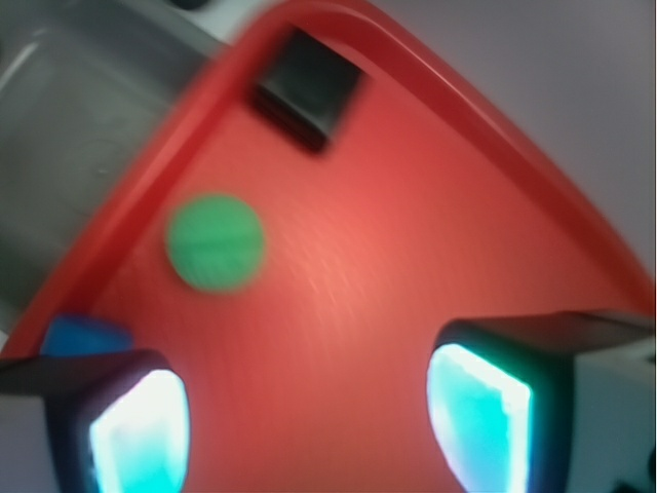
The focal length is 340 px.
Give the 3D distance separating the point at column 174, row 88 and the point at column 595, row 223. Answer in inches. about 10.9 inches
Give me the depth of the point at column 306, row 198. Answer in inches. about 7.2 inches
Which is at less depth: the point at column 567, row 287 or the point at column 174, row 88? the point at column 174, row 88
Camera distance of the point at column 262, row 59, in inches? about 6.9 inches
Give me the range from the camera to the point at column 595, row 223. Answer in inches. about 8.5 inches
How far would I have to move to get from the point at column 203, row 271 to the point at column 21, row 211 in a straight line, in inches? about 4.1 inches
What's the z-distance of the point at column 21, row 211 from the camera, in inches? about 6.0 inches
